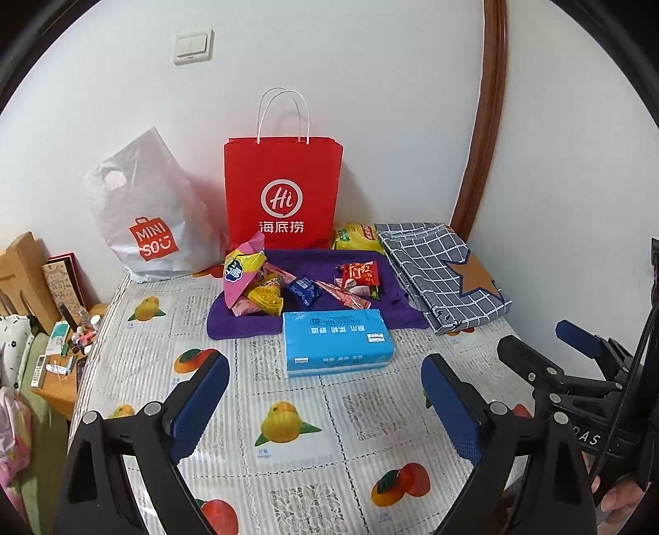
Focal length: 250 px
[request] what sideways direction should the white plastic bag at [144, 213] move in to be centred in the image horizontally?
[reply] right
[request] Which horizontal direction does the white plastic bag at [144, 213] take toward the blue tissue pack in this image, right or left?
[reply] right
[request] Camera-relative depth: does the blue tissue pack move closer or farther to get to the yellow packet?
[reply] farther
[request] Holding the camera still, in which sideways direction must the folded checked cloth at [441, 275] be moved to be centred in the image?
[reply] left
